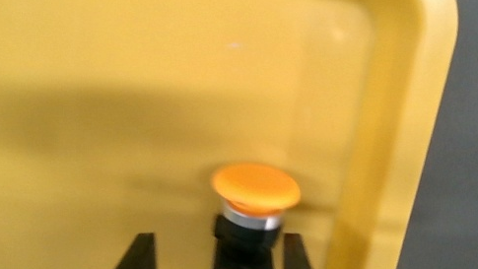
The true width of the yellow button is 36 mm.
